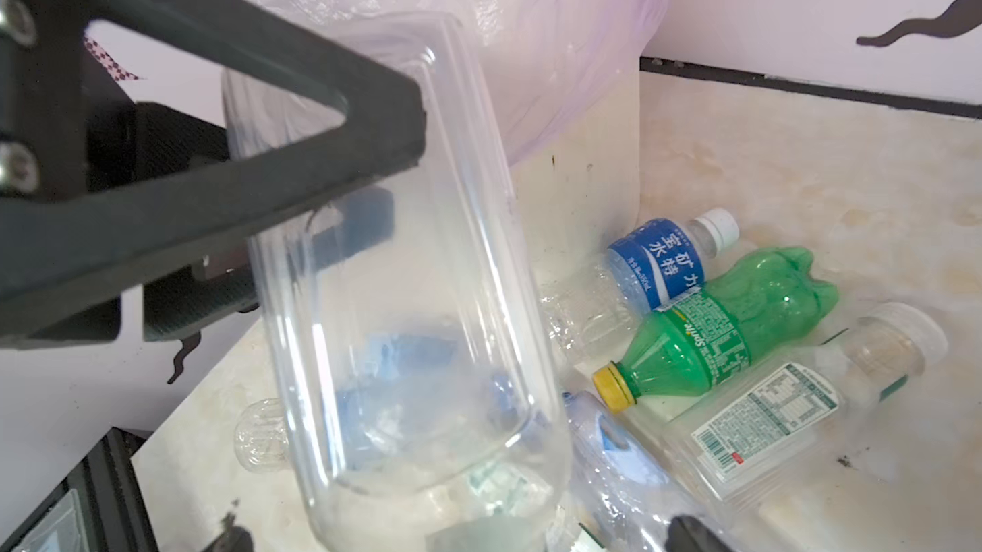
With respect to the fingertips, the green bottle shows up on the right side of the frame.
Increasing the gripper's distance from the blue label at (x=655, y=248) requires a lateral move to the left.
